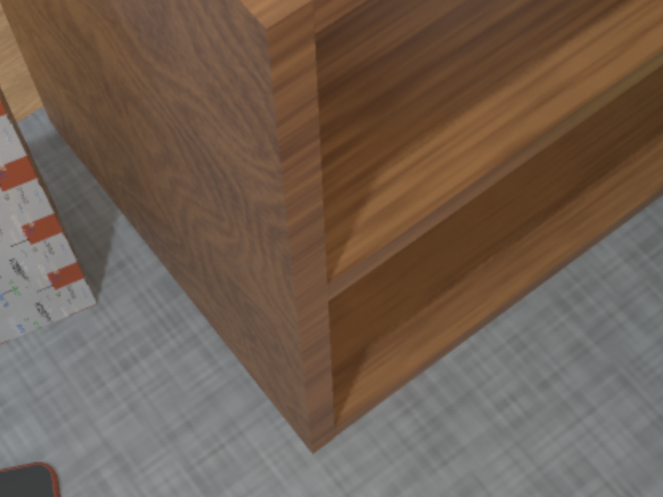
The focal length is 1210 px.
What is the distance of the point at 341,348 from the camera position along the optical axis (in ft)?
2.124

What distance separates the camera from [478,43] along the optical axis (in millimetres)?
520

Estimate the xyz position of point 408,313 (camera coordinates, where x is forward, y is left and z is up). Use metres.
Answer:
(0.656, -0.041, -0.035)

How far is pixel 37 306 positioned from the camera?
2.131 ft

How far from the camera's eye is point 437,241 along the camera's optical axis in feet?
2.214

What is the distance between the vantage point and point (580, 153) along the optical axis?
69.8cm

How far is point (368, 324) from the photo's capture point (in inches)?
25.72

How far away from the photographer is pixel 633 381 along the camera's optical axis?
652 mm

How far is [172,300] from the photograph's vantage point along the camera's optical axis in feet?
2.224

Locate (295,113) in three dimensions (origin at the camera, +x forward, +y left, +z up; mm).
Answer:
(353, 10, 39)

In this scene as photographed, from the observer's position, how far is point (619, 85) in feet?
1.690
